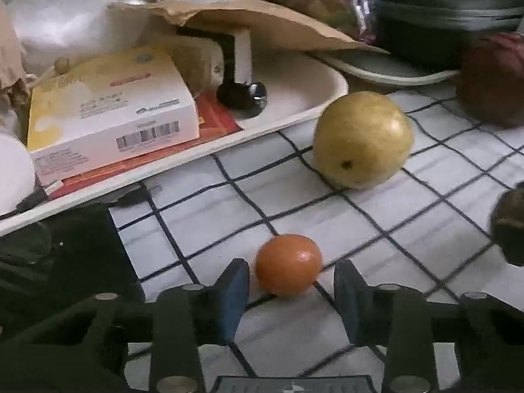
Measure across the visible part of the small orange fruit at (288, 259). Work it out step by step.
Physical size: about 2.7 cm
Edge pixels: (288, 233), (288, 298)
Apparent size = 298 - 233 = 65 px
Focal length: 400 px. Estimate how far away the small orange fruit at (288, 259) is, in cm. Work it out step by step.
Distance = focal length * physical size / apparent size = 400 * 2.7 / 65 = 16.6 cm
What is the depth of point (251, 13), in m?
0.240
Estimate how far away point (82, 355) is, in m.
0.064
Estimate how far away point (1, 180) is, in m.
0.171
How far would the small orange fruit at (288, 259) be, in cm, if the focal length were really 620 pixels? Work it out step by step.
Distance = focal length * physical size / apparent size = 620 * 2.7 / 65 = 25.8 cm
